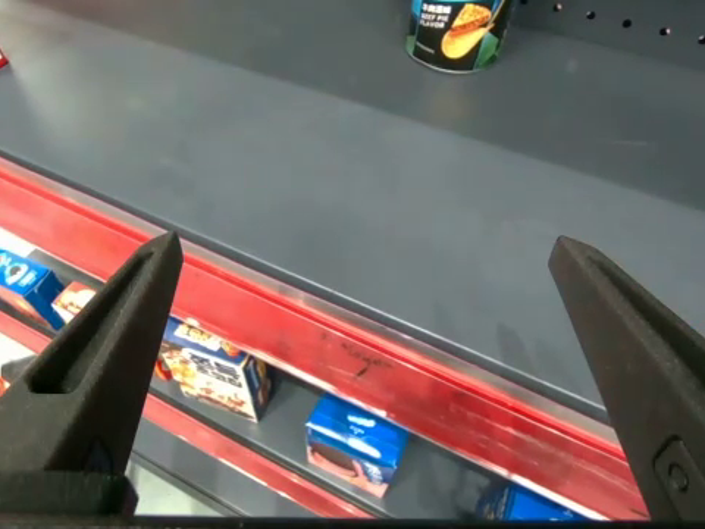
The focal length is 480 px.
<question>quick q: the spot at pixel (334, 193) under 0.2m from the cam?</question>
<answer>Nope</answer>
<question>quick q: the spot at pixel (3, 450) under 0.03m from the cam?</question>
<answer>Nope</answer>
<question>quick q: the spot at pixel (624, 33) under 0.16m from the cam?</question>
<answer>Nope</answer>
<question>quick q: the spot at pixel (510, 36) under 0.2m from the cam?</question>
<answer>Nope</answer>
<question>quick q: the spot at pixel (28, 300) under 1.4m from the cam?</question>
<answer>Yep</answer>
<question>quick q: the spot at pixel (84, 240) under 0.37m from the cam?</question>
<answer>Yep</answer>
